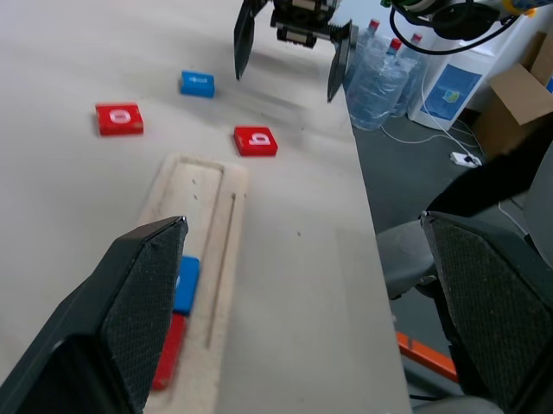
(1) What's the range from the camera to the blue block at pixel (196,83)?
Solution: It's about 0.316m away.
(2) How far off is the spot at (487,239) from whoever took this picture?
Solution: It's roughly 0.075m from the lens.
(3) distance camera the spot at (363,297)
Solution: About 0.208m from the camera.
